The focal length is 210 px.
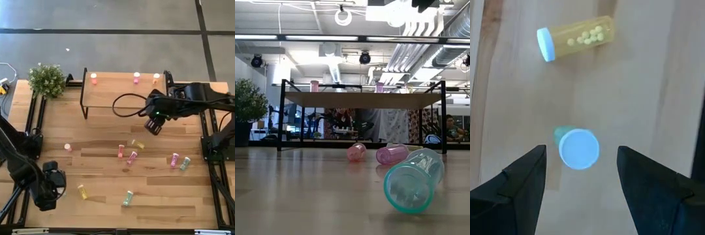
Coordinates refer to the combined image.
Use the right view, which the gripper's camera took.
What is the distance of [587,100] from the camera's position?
206 millimetres

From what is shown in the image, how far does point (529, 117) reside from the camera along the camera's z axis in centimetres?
19.2

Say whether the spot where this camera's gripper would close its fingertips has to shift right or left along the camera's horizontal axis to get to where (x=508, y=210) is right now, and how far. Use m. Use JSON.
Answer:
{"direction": "left", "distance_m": 0.019}

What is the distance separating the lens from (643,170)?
80 mm

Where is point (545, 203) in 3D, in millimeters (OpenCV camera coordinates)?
(-41, 84, 203)

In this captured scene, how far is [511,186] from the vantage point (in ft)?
0.203

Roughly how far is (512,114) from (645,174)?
0.143 metres

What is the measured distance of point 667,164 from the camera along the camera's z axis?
9.31 inches

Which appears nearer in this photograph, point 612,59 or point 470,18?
point 470,18

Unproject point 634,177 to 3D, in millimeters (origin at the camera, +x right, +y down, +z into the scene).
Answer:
(19, 24, 87)

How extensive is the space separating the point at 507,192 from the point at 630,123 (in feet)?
0.576

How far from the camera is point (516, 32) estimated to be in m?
0.183

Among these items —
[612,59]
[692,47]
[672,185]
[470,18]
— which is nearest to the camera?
[672,185]

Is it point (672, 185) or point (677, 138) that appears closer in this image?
point (672, 185)

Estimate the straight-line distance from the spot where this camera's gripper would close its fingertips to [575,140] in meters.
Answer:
0.027

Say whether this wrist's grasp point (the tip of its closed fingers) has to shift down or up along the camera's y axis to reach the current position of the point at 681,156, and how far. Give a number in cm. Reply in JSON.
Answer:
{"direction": "down", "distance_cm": 2.2}

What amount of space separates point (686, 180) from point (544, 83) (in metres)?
0.151

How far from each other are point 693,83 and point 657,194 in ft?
0.648

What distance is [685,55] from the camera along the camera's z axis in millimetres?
232

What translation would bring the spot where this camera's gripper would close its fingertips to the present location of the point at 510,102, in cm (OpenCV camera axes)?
(-6.9, -3.4, 7.7)

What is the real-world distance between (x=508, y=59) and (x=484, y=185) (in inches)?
5.79

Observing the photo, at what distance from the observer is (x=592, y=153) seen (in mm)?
138

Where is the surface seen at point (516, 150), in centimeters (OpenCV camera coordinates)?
(-6.7, 3.1, 19.1)

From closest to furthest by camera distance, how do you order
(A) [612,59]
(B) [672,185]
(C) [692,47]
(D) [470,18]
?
(B) [672,185], (D) [470,18], (A) [612,59], (C) [692,47]

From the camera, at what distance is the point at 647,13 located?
0.709 ft

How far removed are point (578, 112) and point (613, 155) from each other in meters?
0.058
